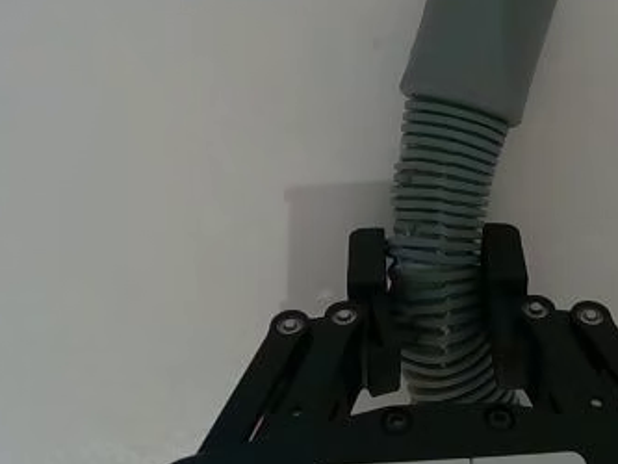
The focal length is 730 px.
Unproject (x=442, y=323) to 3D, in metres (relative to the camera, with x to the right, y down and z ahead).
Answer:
(0.029, 0.020, 0.158)

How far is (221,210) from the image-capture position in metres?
0.17

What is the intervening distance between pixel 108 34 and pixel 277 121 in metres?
0.04

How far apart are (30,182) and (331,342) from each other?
0.08 meters

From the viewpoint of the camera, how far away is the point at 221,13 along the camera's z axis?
6.29 inches

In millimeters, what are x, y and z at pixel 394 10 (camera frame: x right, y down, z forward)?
(18, -48, 154)

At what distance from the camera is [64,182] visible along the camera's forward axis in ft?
0.56

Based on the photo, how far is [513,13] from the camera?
0.456ft

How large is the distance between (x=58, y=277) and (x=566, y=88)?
0.12 m

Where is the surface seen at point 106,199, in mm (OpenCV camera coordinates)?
(-45, -8, 171)

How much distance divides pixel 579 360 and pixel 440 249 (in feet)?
0.12

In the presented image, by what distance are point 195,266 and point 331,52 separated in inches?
2.23

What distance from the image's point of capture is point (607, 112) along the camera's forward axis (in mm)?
147

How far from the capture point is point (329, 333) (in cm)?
14.9

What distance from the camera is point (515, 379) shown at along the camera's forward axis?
0.490ft

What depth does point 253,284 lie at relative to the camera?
0.551ft

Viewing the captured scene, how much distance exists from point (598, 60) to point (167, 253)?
0.10 m

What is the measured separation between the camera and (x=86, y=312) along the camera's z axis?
0.578 ft
